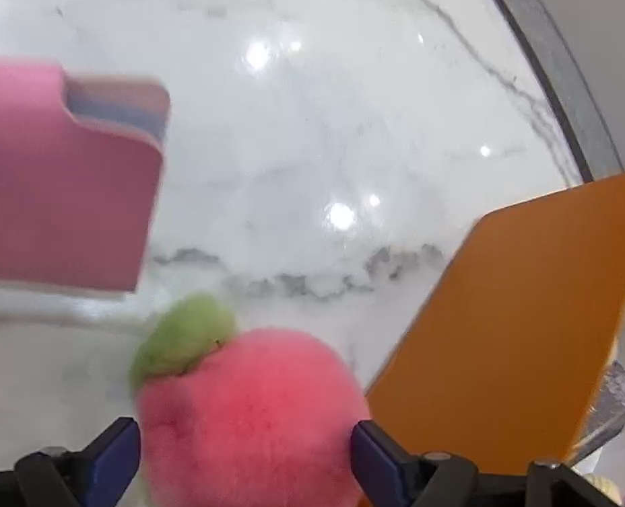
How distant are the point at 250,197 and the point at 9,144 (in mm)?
121

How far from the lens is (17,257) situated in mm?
129

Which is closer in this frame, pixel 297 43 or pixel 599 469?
pixel 297 43

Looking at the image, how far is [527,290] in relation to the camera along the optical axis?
0.664ft

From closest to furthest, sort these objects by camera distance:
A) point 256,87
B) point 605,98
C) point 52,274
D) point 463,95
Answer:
point 52,274 → point 256,87 → point 463,95 → point 605,98

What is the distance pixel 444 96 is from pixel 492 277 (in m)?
0.12

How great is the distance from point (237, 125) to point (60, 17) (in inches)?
3.86

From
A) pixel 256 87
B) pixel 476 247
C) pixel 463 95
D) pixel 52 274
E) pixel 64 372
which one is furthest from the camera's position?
pixel 463 95

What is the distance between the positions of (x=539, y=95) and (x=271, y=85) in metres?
0.22

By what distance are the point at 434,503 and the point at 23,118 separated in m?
0.12

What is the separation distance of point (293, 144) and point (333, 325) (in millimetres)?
84

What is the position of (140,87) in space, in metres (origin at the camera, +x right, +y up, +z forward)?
(-0.041, 0.042, 0.117)

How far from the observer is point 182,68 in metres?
0.21

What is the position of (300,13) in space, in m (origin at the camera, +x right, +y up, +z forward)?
(-0.003, 0.128, 0.250)

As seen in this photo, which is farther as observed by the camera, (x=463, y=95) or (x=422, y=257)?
(x=463, y=95)

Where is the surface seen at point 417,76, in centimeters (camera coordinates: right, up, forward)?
(6.2, 10.2, 27.8)

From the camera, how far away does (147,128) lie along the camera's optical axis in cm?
11.6

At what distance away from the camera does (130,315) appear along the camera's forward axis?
18.5 centimetres

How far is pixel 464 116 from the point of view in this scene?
0.950 feet

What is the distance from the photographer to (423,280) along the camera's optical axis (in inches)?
9.95

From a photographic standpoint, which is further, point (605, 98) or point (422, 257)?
point (605, 98)

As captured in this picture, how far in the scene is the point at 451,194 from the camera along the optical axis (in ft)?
0.89

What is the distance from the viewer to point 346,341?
0.740ft
